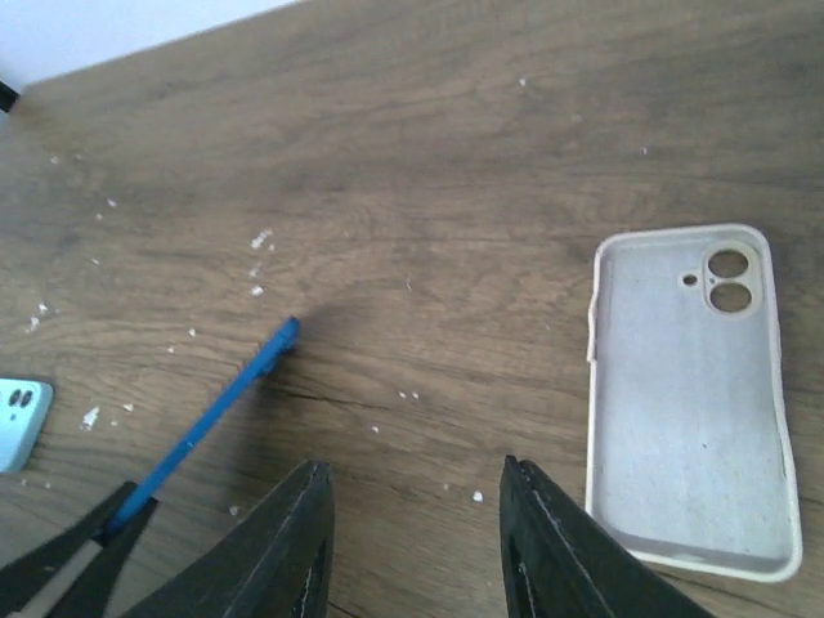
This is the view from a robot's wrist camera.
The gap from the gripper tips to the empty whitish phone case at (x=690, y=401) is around 176 millimeters.
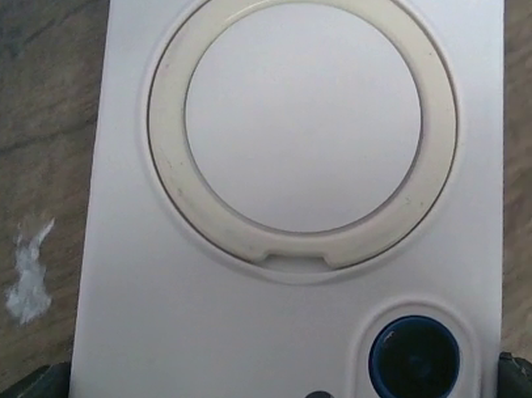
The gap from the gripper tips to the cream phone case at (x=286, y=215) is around 33 millimeters.
